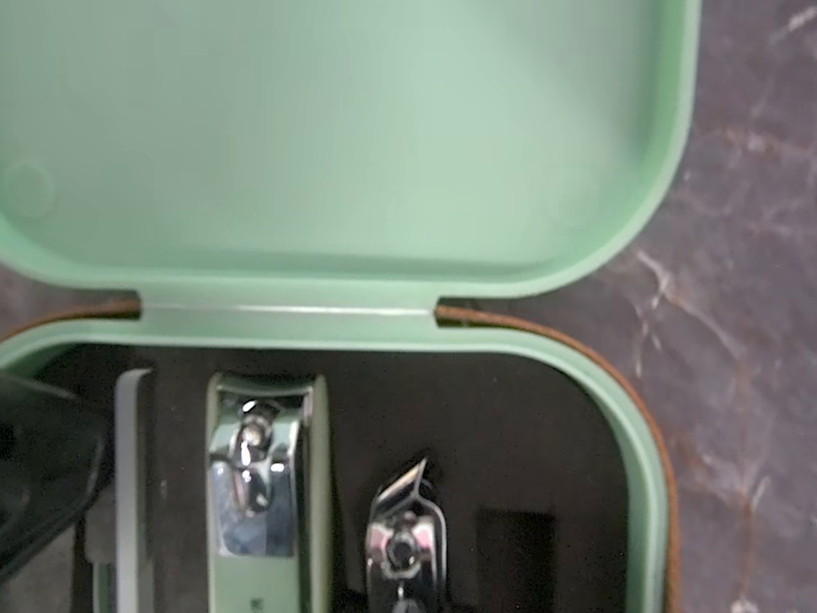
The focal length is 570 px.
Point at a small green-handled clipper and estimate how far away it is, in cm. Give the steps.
Pixel: (269, 489)
Opposite edges: (210, 610), (328, 608)
Size in pixels = sqrt((328 - 210)^2 + (610 - 608)^2) = 118 px
True size: about 1.8 cm
Distance from the camera = focal length * true size / size in pixels = 570 * 1.8 / 118 = 8.7 cm
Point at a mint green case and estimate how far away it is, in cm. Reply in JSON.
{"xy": [297, 86], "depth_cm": 8.6}
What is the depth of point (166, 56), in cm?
8.6
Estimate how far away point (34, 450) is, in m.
0.077
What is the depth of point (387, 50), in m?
0.085
